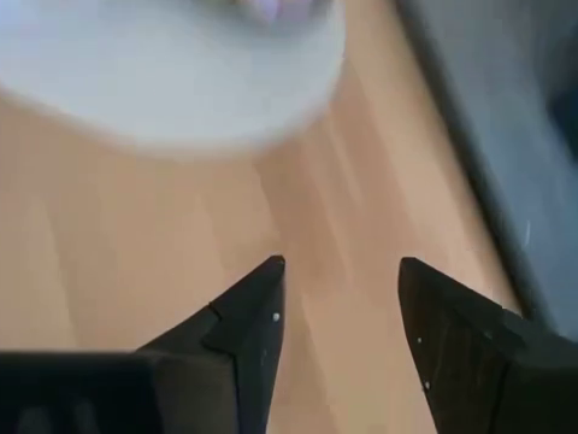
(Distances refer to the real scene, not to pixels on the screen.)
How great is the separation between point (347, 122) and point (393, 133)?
57 mm

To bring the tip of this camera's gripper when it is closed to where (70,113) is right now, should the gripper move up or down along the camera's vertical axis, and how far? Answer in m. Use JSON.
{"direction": "up", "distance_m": 0.085}

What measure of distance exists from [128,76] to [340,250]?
0.207 m

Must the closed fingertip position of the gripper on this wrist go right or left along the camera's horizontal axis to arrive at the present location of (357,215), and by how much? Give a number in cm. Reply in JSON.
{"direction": "right", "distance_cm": 4.4}

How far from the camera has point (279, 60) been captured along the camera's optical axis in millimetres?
356

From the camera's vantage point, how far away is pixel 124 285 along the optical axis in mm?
243

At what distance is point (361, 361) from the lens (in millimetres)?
300

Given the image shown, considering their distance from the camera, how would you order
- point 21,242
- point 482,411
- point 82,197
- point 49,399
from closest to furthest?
1. point 49,399
2. point 482,411
3. point 21,242
4. point 82,197

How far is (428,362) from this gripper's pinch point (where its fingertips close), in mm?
31

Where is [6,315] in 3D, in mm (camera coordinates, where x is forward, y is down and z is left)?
(214, 52, 150)

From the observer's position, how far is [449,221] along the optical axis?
0.394 metres

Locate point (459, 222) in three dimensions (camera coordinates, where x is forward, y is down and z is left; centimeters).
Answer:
(40.0, 0.6, -17.8)

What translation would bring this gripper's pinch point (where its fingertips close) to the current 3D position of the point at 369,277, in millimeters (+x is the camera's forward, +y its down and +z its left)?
(219, 33, -52)

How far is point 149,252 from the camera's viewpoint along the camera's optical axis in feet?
0.841

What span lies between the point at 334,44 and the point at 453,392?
0.384 meters

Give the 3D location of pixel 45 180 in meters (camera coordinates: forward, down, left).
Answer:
(0.242, -0.022, 0.147)

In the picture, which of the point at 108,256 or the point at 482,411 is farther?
the point at 108,256

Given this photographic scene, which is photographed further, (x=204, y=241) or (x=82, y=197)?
(x=204, y=241)

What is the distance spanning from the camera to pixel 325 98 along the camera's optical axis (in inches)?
14.47

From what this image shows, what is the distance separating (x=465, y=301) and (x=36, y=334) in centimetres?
22.7

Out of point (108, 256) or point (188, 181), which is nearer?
point (108, 256)

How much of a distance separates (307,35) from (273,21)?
4.9cm

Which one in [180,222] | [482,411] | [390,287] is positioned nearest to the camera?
[482,411]

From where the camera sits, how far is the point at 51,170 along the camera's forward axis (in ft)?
0.805

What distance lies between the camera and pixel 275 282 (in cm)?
8.9

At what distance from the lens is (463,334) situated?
6.9 centimetres

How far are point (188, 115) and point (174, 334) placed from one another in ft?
0.844
